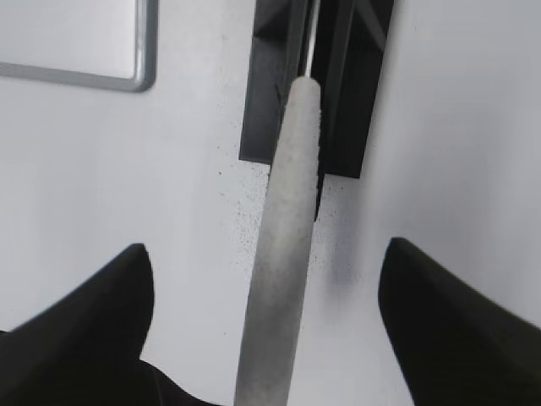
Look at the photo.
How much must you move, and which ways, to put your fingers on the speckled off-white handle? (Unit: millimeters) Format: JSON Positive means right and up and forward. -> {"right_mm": 5, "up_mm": 0, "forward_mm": 9}
